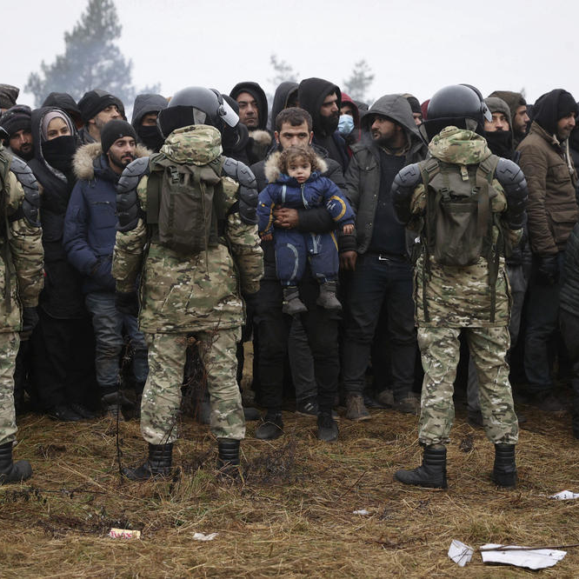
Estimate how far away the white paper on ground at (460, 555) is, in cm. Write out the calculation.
Opposite edges: (448, 548), (471, 559)
Physical size ≈ 13.1 cm
Apparent size = sqrt((471 - 448)^2 + (559 - 548)^2) = 25 px
Focal length ≈ 830 px
Depth = focal length * physical size / apparent size = 830 * 13.1 / 25 = 434.9 cm
